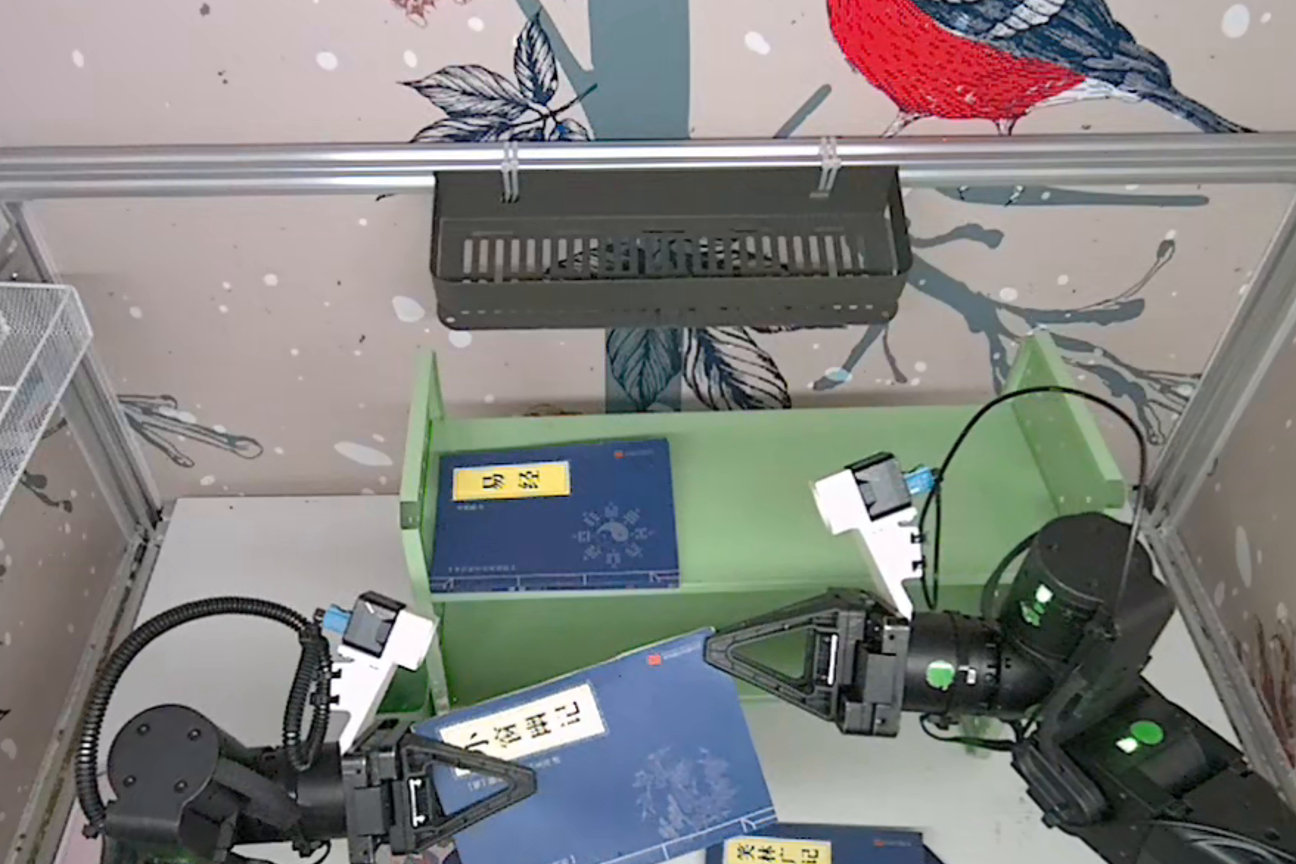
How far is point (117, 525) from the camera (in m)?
1.246
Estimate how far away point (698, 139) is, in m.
0.960
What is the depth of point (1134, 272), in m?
1.057
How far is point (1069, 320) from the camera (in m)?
1.097
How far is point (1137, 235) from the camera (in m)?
1.022
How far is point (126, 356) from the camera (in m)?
1.107
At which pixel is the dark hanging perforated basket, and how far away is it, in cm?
(568, 246), 107.7 cm
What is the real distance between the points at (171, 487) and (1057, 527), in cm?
101.5
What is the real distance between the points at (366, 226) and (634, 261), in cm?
26.3
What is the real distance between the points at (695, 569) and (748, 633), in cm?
21.0
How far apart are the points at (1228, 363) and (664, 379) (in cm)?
58.2
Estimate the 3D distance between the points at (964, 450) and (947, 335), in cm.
60.4
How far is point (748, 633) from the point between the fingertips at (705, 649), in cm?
2.7
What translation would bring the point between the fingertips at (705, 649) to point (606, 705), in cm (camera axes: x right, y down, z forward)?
-5.6, 3.3, 0.8
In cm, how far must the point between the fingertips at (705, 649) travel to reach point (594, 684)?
6.6
